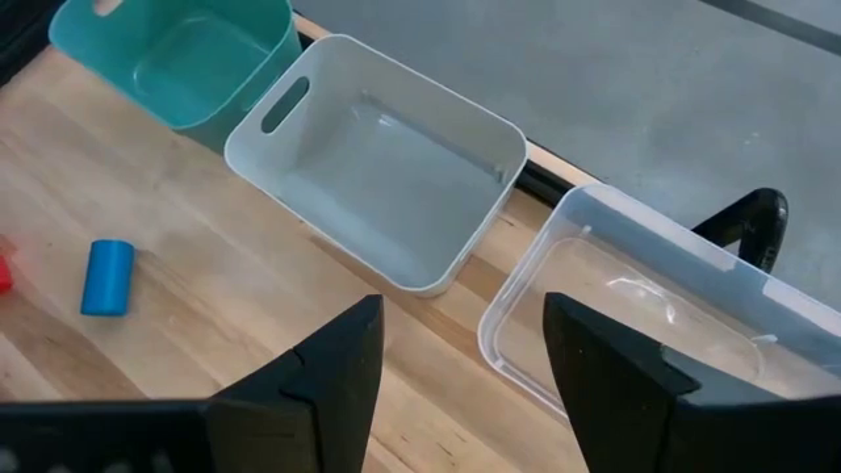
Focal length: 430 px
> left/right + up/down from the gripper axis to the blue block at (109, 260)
Left 280 millimetres, down 87 millimetres
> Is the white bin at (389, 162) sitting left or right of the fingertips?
Left
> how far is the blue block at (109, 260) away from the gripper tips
372 millimetres
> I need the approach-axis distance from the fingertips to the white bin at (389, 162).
293 millimetres
